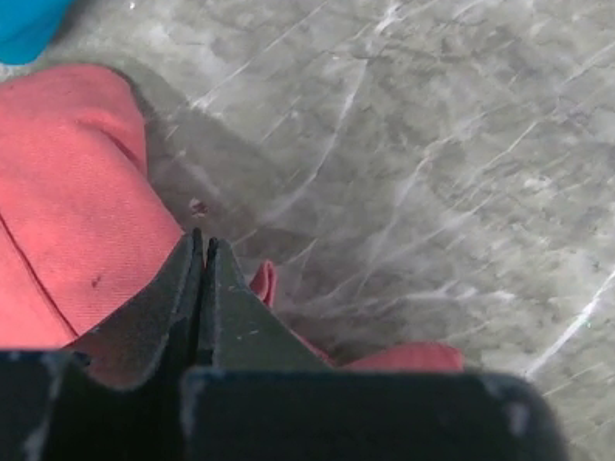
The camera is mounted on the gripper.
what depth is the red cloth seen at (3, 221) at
7.0 inches
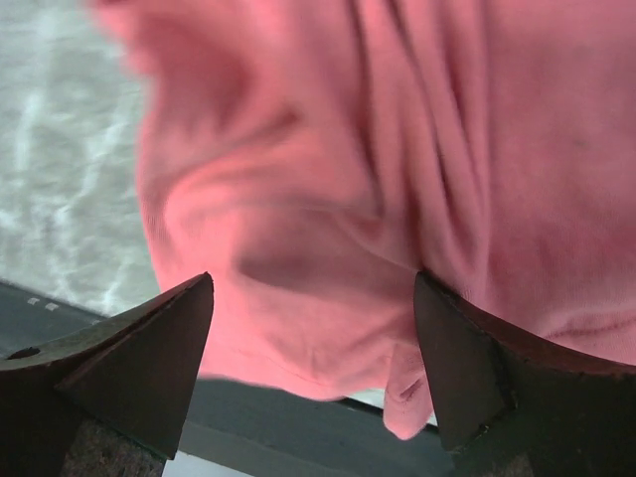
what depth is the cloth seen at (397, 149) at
4.9 inches
